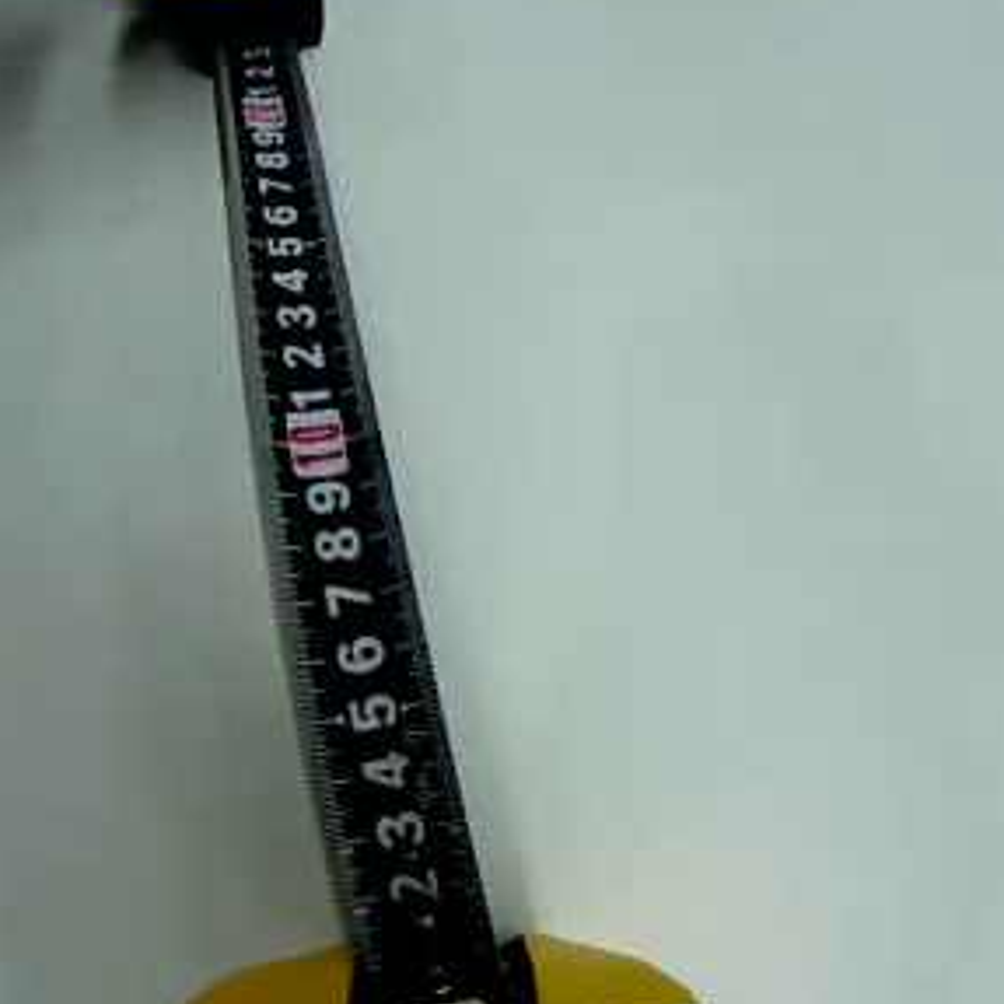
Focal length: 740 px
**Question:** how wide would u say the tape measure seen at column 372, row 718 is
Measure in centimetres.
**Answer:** 2.2

